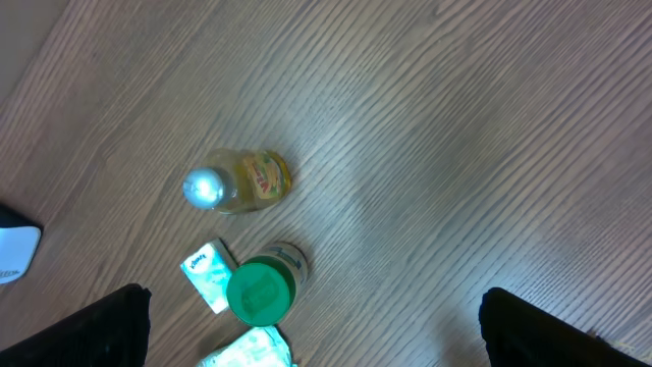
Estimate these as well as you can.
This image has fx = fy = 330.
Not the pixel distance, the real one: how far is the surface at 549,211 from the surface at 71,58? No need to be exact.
61 cm
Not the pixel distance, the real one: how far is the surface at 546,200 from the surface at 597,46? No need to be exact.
16 cm
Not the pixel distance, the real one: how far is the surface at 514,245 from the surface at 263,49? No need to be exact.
36 cm
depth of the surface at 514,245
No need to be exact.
36 cm
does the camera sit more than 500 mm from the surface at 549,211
no
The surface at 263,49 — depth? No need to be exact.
39 cm
